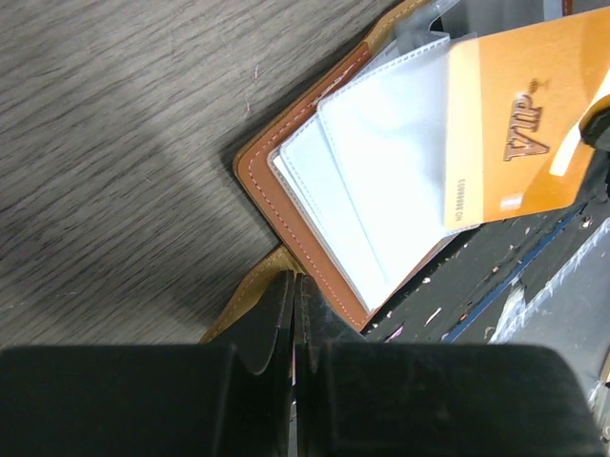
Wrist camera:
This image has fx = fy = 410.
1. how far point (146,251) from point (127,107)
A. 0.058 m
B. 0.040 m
B.
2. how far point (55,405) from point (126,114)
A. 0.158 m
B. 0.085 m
B.
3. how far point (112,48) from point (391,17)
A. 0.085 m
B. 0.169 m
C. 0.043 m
A.
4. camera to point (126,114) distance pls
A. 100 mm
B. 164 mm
A.
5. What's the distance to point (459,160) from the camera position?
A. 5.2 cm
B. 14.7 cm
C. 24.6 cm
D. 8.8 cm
B.
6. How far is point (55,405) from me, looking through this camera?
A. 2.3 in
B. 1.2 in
B.
